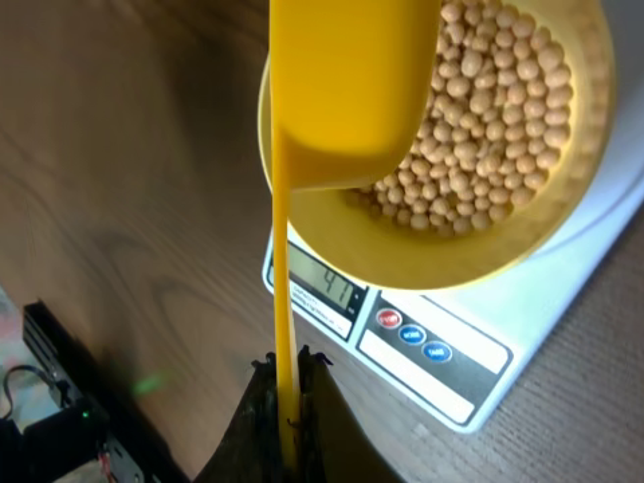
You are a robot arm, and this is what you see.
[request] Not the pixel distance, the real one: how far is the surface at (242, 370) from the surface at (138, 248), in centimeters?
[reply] Looks like 15.5 centimeters.
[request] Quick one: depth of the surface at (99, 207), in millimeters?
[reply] The surface at (99, 207) sits about 423 millimeters away.
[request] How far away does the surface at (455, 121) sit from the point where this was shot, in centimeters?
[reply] It's about 16.8 centimeters away.
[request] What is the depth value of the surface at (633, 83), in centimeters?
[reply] It's about 14.9 centimeters away.
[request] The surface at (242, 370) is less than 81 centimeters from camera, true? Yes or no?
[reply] Yes
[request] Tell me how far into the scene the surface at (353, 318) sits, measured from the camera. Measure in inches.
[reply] The camera is 9.9 inches from the surface at (353, 318).
